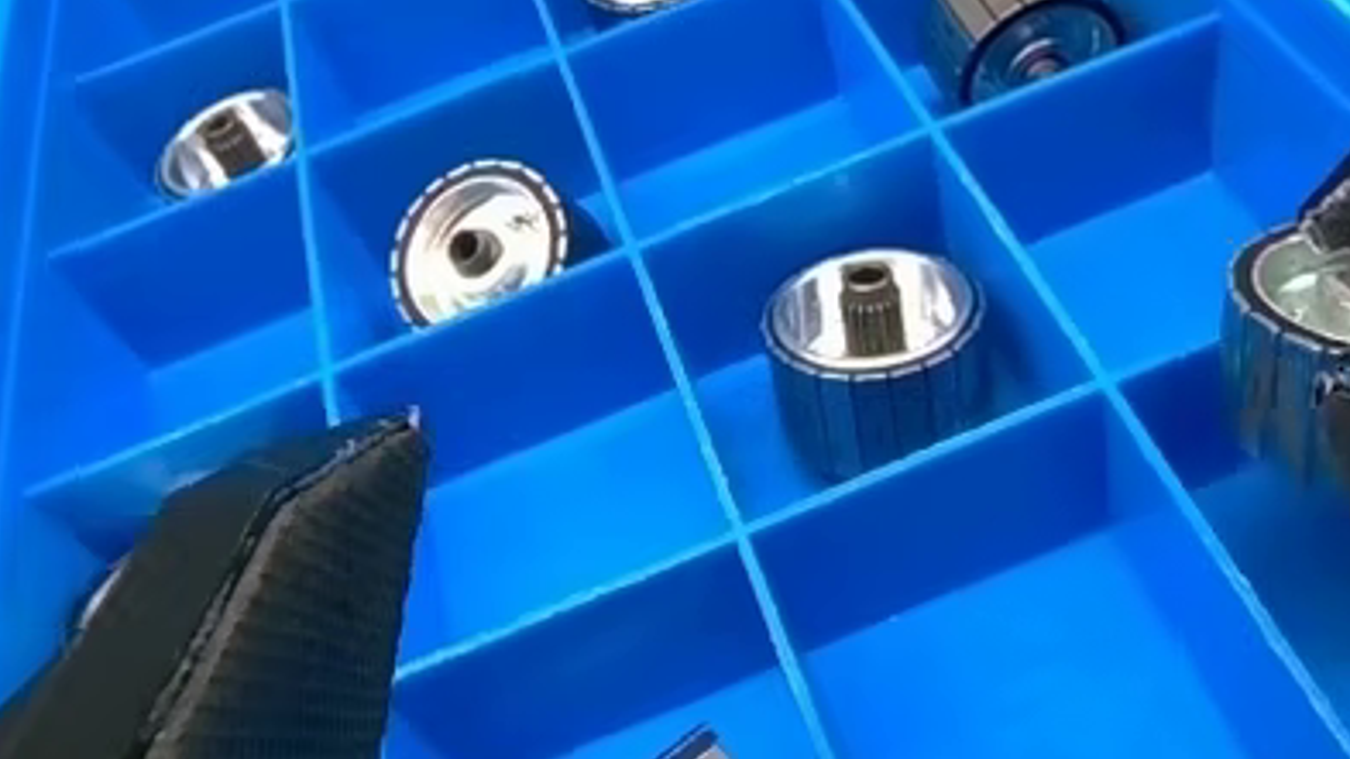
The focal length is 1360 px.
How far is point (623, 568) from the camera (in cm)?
21.4
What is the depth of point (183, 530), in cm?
7.9
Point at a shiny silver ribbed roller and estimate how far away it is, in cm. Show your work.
Location: (870, 331)
Endpoints: (779, 388), (981, 320)
Span in pixels = √((981 − 779)² + (388 − 320)²) = 213 px
Actual span ≈ 3.2 cm
Distance = focal length × actual span ÷ span in pixels = 1360 × 3.2 ÷ 213 = 20.4 cm
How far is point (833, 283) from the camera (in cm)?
21.1
